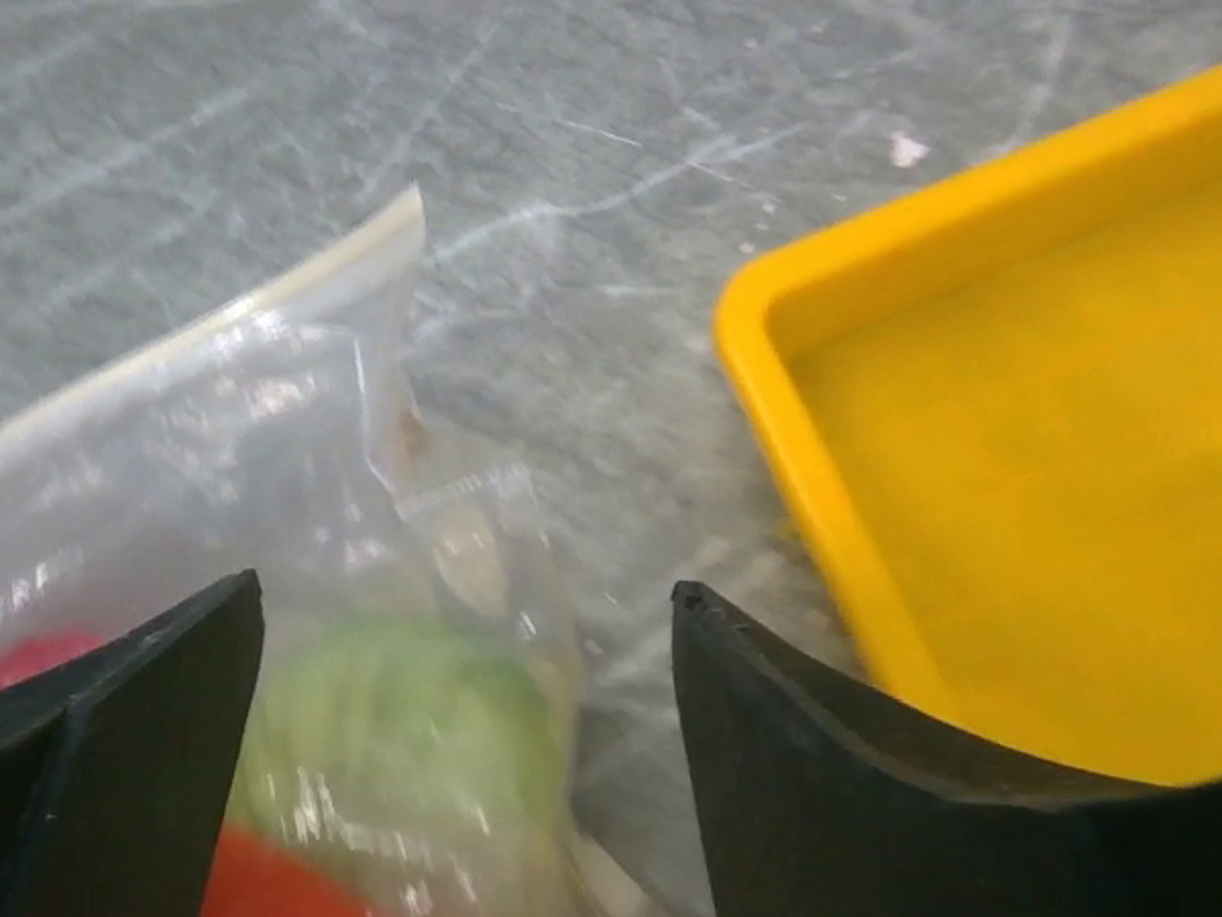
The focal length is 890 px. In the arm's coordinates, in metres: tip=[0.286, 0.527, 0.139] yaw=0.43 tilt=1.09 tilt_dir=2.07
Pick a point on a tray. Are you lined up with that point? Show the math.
Tray: pixel (1033, 357)
Going straight down, the gripper lands at: (530, 632)
Offset right in the picture: about 0.154 m
Offset up in the picture: about 0.082 m
Picture right, in the arm's axes = (cos(yaw), sin(yaw)) = (cos(0.43), sin(0.43)) = (0.909, 0.417)
Picture up, in the arm's axes = (-sin(yaw), cos(yaw)) = (-0.417, 0.909)
Move = offset right * picture right + offset up * picture up = 0.154 * (0.909, 0.417) + 0.082 * (-0.417, 0.909) = (0.106, 0.139) m
Goal = tip + move = (0.286, 0.527) + (0.106, 0.139) = (0.392, 0.666) m
Length of the move = sqrt(0.106^2 + 0.139^2) = 0.175 m
Lined up (within 0.02 m)? 0.175 >= 0.02, so no
